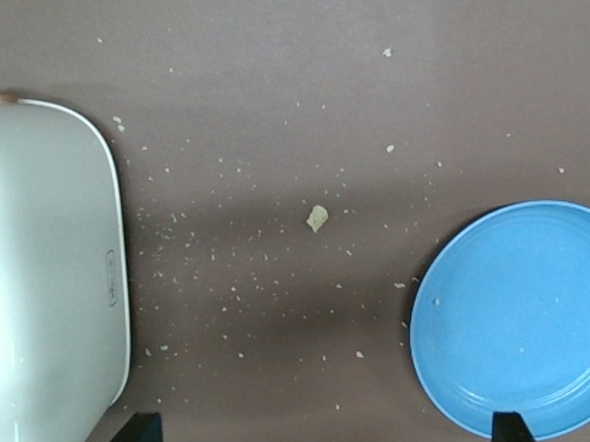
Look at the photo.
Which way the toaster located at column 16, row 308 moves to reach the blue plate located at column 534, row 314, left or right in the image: right.
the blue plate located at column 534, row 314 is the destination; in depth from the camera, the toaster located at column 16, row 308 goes farther
